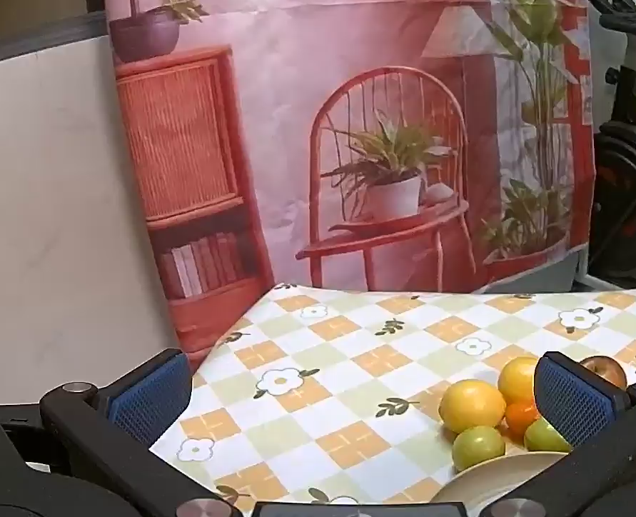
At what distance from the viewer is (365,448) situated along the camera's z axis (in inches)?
19.56

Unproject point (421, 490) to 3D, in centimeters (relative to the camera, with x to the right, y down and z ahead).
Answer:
(8.8, 20.5, 43.5)

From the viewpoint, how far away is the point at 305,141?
40.81 inches

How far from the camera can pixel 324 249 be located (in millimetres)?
1130

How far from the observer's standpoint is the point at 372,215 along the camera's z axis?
45.55 inches

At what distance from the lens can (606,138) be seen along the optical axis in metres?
1.433

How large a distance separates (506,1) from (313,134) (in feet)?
2.016

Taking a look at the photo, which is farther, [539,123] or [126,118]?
[539,123]

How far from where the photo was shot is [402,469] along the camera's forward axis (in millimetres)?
463

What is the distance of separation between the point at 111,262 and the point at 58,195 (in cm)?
20.6

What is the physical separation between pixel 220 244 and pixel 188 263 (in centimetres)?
7.3

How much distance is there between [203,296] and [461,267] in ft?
2.127

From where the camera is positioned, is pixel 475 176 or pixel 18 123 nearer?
pixel 18 123

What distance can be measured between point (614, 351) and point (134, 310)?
42.48 inches

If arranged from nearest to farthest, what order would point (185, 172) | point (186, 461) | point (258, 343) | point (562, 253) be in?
1. point (186, 461)
2. point (258, 343)
3. point (185, 172)
4. point (562, 253)

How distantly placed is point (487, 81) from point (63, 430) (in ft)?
4.202

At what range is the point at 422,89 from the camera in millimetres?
1120

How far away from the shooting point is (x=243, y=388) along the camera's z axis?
0.620m

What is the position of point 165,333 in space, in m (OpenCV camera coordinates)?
(-0.391, 0.192, 1.320)

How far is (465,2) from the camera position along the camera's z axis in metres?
1.100

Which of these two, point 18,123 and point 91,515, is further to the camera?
point 18,123

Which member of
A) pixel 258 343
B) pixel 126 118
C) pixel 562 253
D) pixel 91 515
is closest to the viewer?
pixel 91 515

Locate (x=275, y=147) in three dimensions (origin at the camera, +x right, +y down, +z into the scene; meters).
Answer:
(-0.082, -0.212, 1.012)
